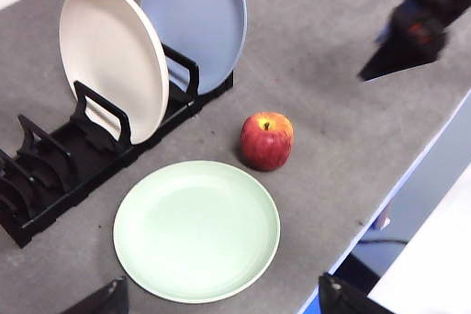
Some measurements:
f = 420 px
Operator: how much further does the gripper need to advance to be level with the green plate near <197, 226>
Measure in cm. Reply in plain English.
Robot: The green plate is 36.4 cm ahead.
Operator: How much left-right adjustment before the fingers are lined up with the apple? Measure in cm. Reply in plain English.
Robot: 5.5 cm right, approximately.
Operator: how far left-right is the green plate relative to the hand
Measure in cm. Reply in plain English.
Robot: Roughly 3.4 cm left for the green plate.
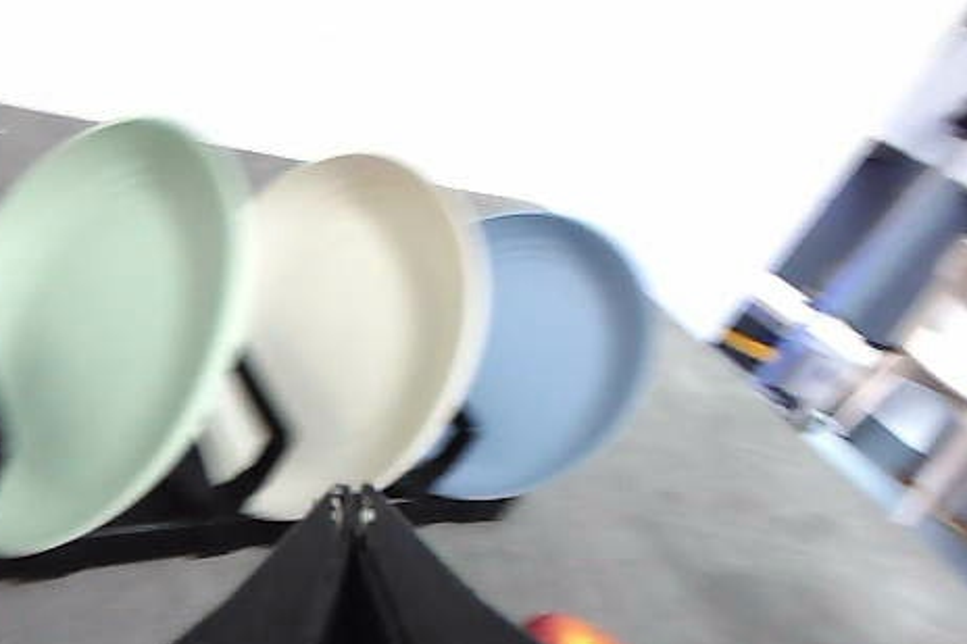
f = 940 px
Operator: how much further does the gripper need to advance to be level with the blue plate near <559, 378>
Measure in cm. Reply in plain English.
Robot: The blue plate near <559, 378> is 40.3 cm ahead.
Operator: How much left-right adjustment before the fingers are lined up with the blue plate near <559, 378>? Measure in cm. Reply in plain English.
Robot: 12.4 cm right, approximately.
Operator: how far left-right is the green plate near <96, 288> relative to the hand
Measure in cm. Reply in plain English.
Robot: Roughly 11.7 cm left for the green plate near <96, 288>.
